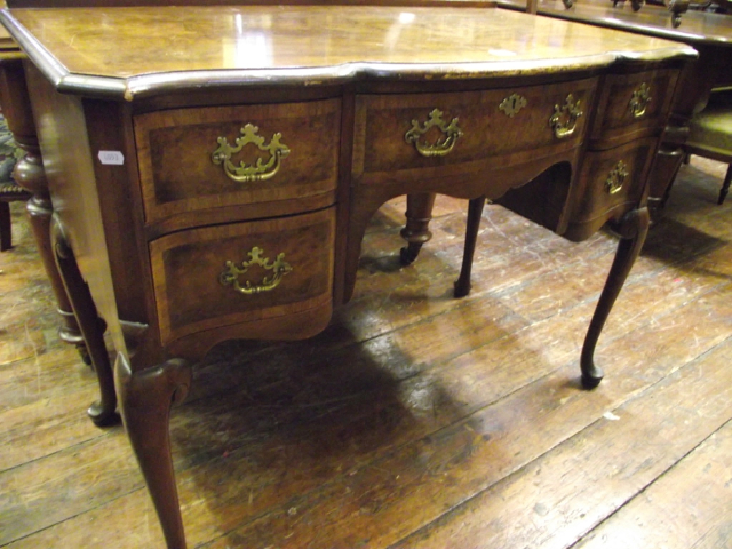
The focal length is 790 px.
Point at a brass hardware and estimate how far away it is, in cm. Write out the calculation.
Pixel: (260, 165)
Edge pixels: (211, 159), (289, 153)
Apparent span = √((289 - 211)² + (159 - 153)²) = 78 px
Real span ≈ 11.1 cm
Depth = focal length · real span / apparent span = 790 · 11.1 / 78 = 112.4 cm
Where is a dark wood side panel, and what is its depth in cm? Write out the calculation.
Pixel: (74, 189)
Edge pixels: (31, 64), (118, 350)
Apparent span = √((118 - 31)² + (350 - 64)²) = 299 px
Real span ≈ 45.4 cm
Depth = focal length · real span / apparent span = 790 · 45.4 / 299 = 120.0 cm
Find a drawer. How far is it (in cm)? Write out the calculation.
Pixel: (467, 129)
Edge pixels: (355, 144), (588, 111)
Apparent span = √((588 - 355)² + (144 - 111)²) = 235 px
Real span ≈ 38.7 cm
Depth = focal length · real span / apparent span = 790 · 38.7 / 235 = 130.1 cm
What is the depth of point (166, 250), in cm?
111.1
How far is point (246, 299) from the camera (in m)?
1.23
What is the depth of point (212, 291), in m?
1.19
